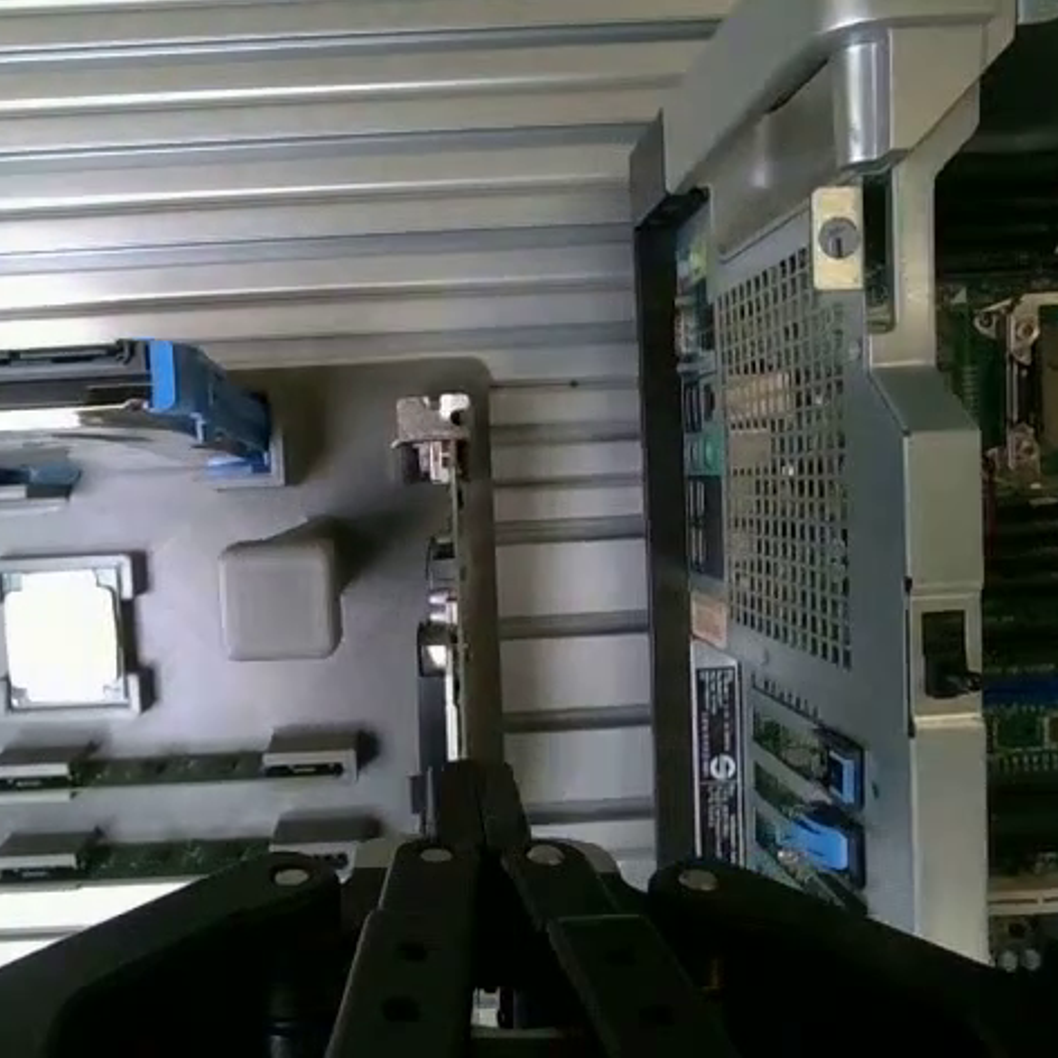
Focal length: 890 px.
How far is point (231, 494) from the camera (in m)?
0.354
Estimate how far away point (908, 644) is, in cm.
19.6
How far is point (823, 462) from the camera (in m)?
0.230
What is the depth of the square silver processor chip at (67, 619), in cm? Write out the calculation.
True span ≈ 5.9 cm
Endpoints: (64, 559), (73, 709)
Apparent span = √((73 − 64)² + (709 − 559)²) = 150 px
Depth = focal length × true span / apparent span = 890 × 5.9 / 150 = 35.0 cm
